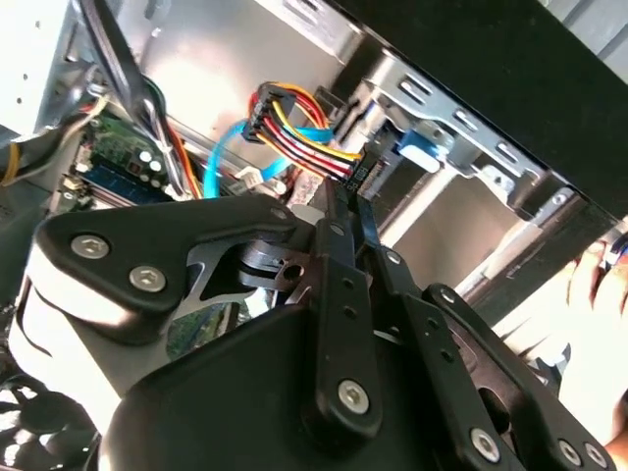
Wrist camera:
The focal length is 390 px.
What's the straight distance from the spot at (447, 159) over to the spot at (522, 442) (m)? About 0.112 m.
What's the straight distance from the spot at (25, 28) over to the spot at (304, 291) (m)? About 0.132 m.
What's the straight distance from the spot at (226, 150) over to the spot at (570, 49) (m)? About 0.251 m.
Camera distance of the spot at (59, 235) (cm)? About 7.1 cm.
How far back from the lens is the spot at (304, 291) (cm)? About 9.9 cm.
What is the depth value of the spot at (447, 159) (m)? About 0.165 m.
